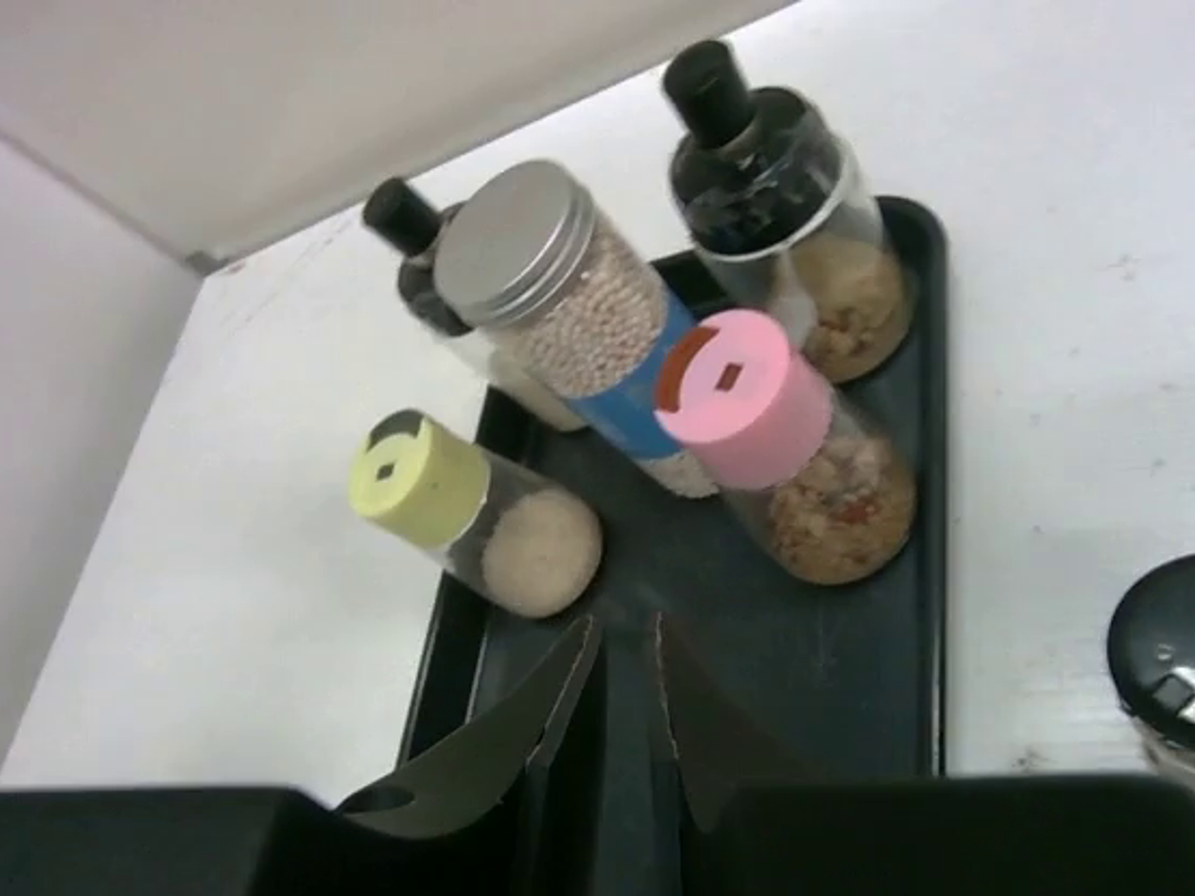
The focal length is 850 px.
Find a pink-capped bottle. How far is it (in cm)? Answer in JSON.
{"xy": [806, 468], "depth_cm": 26.5}
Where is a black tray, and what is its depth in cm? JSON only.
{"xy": [838, 673], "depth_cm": 31.2}
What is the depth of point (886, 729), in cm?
29.5
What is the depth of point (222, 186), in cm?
74.9
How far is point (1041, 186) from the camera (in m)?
0.349
